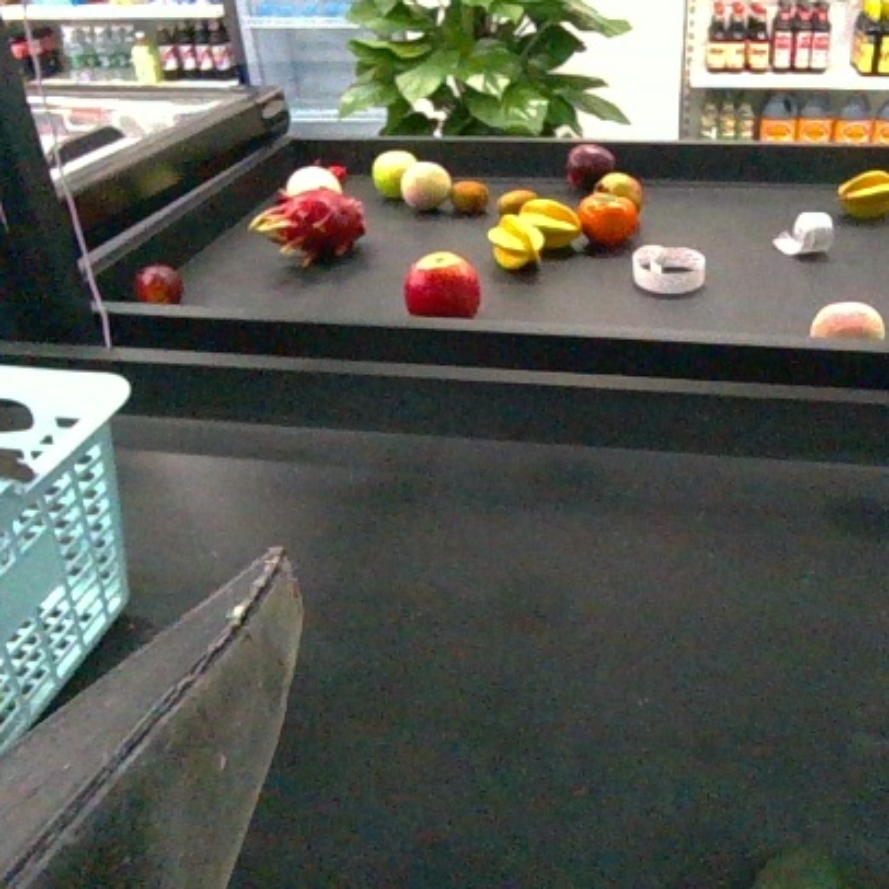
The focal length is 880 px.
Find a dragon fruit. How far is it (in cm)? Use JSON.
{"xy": [318, 222], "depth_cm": 120.3}
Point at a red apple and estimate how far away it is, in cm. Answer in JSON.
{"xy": [441, 285], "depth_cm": 103.9}
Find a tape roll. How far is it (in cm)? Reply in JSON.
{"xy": [664, 270], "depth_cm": 116.4}
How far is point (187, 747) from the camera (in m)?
0.075
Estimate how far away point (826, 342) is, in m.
0.886
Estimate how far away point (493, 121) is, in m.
2.137
